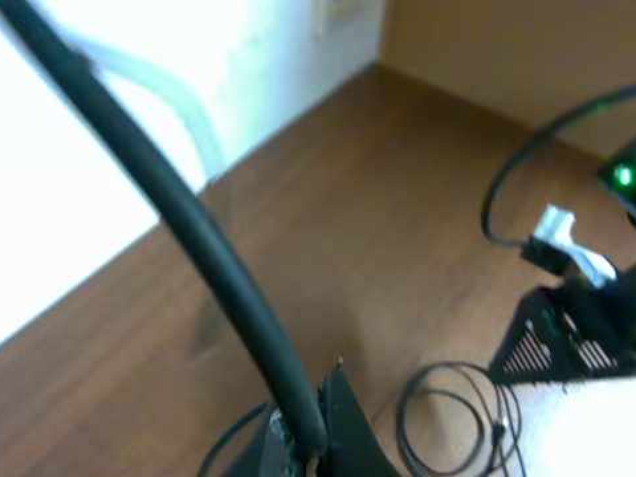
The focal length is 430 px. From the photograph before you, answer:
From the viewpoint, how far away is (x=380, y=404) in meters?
0.486

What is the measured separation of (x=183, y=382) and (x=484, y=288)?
40.8 centimetres

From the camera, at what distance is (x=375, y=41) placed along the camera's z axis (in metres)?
0.907

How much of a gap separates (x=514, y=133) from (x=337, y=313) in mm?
523

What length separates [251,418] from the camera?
0.472m

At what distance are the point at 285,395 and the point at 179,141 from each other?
1.901 ft

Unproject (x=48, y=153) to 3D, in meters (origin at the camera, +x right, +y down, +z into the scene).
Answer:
(-0.280, -0.089, 0.447)

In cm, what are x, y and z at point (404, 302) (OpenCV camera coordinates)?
(11.5, 8.5, 57.0)

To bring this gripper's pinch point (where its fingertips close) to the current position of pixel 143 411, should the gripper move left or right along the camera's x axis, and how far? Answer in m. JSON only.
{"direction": "left", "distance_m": 0.191}

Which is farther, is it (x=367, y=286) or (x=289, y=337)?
(x=367, y=286)

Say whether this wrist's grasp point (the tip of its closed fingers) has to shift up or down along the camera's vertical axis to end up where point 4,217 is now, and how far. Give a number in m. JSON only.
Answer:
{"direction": "up", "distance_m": 0.055}

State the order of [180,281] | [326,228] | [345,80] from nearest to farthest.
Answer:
1. [180,281]
2. [326,228]
3. [345,80]

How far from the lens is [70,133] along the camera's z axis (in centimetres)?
45.6

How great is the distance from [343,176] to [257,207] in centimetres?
15.4

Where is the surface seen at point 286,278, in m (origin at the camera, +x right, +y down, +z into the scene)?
(-0.042, 0.055, 0.586)

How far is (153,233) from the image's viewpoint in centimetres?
62.3

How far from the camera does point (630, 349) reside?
28.6cm

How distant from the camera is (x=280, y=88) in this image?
721mm

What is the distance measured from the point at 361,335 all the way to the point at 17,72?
45.0cm

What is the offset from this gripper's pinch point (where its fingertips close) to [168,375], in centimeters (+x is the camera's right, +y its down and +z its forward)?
(-17.2, 12.4, 40.1)

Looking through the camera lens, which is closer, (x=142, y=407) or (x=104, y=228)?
(x=142, y=407)

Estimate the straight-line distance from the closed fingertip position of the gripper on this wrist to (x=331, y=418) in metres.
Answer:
0.024

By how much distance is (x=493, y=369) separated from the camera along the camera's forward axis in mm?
347

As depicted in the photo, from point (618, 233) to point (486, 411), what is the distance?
0.388 meters

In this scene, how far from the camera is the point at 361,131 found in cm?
78.8

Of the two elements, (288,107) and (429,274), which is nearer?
(429,274)

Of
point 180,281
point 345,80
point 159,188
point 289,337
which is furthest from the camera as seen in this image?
point 345,80
